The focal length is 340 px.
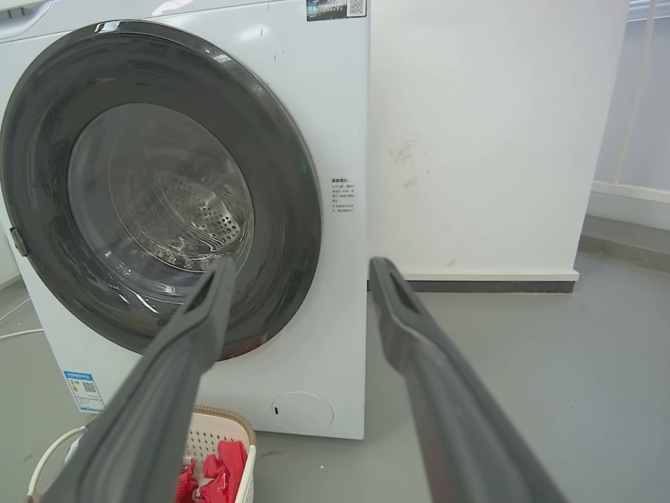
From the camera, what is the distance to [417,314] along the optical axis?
0.299 ft

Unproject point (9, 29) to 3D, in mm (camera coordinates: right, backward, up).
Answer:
(-430, -392, 295)

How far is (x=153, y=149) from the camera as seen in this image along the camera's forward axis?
476mm

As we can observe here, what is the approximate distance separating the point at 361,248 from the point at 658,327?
987 millimetres

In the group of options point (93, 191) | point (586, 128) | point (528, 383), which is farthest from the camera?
point (586, 128)

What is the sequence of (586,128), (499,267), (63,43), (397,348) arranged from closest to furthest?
(397,348) < (63,43) < (586,128) < (499,267)

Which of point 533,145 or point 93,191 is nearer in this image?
point 93,191

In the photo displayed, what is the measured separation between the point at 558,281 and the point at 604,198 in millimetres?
586

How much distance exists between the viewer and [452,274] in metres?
1.144

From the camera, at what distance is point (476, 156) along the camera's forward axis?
100.5 cm

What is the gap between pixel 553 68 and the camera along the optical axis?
2.983ft

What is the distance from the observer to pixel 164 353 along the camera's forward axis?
0.235 ft

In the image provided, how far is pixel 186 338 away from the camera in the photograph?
7.6 cm

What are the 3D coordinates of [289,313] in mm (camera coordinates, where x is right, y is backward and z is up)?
(-66, -482, -86)

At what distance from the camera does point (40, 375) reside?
2.719ft

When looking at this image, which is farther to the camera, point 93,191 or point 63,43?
point 93,191

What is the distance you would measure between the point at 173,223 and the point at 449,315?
828 mm

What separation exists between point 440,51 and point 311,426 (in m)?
0.929

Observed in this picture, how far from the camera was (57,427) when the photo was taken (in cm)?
67.9

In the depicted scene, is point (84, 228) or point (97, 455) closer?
point (97, 455)

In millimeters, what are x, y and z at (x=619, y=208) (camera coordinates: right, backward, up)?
(1121, -1468, 171)

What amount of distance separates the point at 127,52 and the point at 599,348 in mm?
1149

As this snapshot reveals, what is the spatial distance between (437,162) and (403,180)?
0.106m
